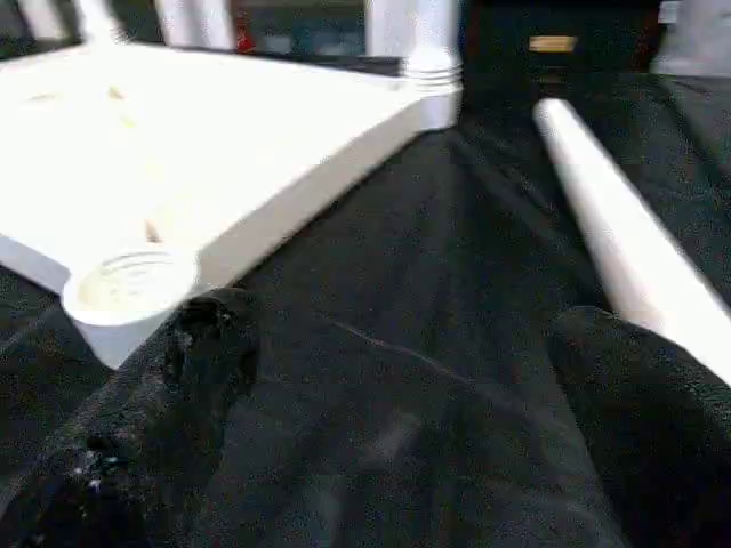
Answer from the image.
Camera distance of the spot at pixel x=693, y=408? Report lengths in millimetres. about 63 mm
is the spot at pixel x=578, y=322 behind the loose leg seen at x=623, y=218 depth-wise no
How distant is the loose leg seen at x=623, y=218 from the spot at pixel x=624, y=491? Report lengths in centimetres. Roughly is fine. about 23 cm
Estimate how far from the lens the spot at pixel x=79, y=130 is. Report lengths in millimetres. about 463 mm
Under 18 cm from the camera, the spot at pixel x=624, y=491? yes
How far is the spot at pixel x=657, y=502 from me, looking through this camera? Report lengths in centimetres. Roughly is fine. about 7 cm
